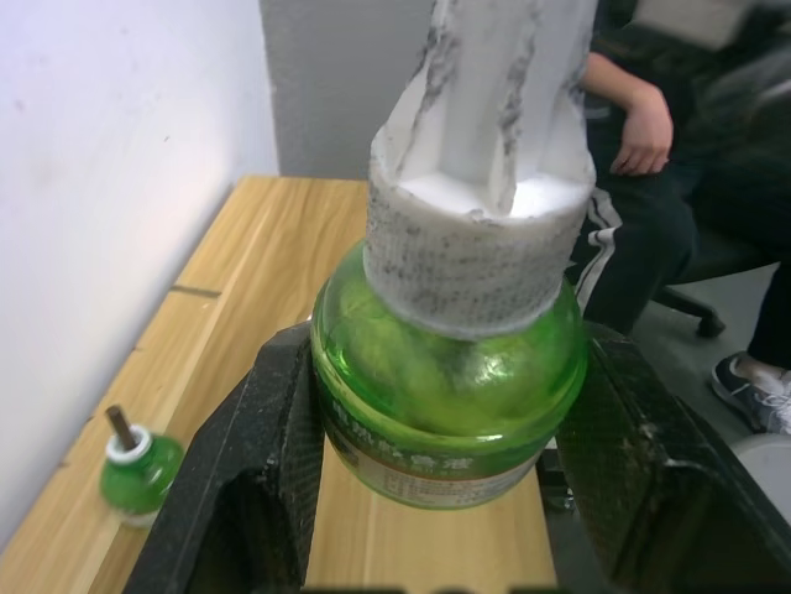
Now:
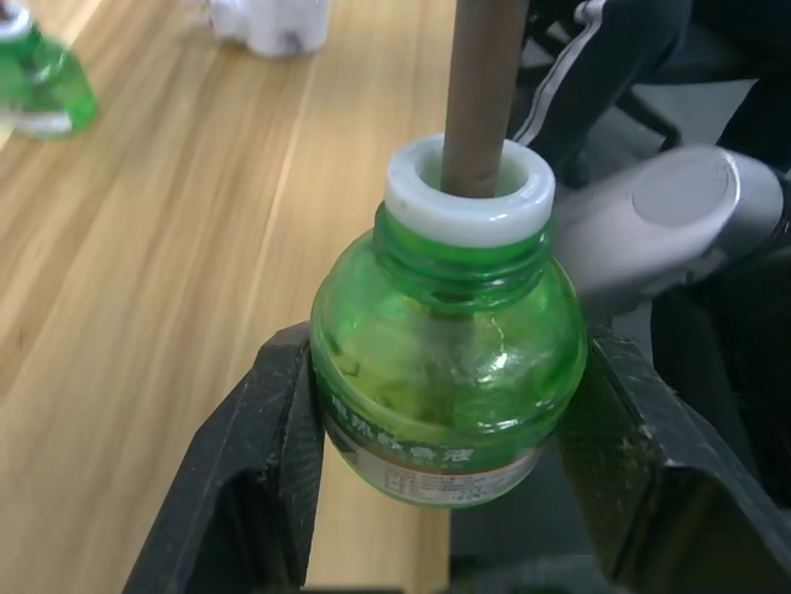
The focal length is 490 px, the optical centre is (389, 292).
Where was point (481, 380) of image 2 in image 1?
moved
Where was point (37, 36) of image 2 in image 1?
[154, 450]
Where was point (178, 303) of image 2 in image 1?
out of view
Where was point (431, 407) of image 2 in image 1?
moved
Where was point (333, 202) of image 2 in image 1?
[427, 569]
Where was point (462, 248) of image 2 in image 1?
moved
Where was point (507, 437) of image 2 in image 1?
on the gripper
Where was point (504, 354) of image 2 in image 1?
moved
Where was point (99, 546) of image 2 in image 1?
out of view
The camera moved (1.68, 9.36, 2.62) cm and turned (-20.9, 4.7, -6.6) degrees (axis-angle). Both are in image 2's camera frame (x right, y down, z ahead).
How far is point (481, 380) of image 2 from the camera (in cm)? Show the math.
Same point in image 1: it moved, so can't triangulate
Estimated depth ~ 6.4 cm
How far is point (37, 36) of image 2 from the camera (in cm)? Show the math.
Same point in image 1: (154, 450)
Lens distortion: small
Without the rotation = (154, 450) rotated by (20.9, -4.7, 6.6) degrees = (106, 239)
Parallax in y = 239 - 36 = 203 px
Pixels from centre = 239 - 292 = -53 px
Depth = (focal length * move down - pixels from centre * move ahead) / parallax = (490 * 9.36 - (-53) * 2.62) / 203 = (4586.4 - (-138.86)) / 203 = 4725.26 / 203 = 23.3 cm
